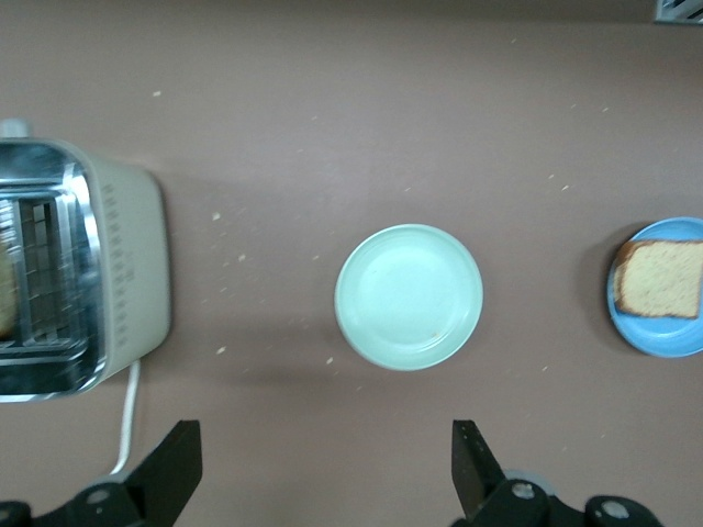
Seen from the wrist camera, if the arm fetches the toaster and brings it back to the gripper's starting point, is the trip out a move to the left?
Yes.
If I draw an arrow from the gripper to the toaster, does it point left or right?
Left.
